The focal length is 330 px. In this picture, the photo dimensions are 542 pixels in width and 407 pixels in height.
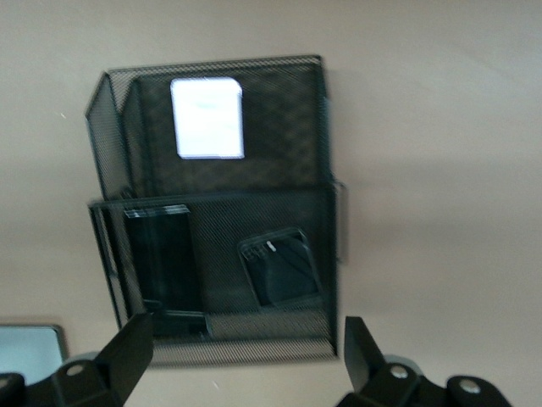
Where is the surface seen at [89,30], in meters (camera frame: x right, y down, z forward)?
(-0.236, -0.223, 0.417)

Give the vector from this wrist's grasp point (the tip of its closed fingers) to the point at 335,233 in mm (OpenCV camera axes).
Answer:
(77, -29, 184)

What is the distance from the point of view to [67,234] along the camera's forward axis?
0.49 m

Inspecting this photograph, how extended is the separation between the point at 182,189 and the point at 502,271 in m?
0.50

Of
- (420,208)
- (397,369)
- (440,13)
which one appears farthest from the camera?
(420,208)

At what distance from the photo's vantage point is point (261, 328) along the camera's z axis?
0.42 metres

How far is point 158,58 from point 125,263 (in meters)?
0.26

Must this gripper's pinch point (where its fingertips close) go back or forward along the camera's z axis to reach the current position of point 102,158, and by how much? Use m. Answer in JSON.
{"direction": "forward", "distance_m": 0.185}

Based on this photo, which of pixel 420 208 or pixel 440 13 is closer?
pixel 440 13

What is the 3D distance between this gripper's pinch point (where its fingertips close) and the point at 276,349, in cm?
24.5

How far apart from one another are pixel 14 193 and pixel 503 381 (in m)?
0.84

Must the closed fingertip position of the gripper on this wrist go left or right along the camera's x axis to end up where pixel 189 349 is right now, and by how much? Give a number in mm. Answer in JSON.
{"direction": "left", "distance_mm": 89}

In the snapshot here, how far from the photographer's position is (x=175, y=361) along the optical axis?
0.38 m

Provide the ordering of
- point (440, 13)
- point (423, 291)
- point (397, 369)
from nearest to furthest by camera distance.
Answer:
1. point (397, 369)
2. point (440, 13)
3. point (423, 291)

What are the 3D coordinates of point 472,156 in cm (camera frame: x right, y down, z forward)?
(27.6, -6.7, 45.1)

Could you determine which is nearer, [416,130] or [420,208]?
[416,130]

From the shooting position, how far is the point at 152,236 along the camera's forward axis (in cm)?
44.4

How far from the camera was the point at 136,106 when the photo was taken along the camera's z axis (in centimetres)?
42.6

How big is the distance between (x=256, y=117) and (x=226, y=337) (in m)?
0.29

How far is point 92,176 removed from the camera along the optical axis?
18.46 inches

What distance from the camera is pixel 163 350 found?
392 millimetres

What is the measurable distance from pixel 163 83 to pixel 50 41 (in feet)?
0.50

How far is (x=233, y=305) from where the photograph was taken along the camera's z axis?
0.50m

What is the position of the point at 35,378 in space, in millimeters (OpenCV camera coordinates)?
(-413, 301, 564)

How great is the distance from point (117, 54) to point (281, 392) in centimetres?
58.5

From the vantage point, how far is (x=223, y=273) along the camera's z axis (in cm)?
49.9

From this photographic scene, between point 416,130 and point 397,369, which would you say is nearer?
point 397,369
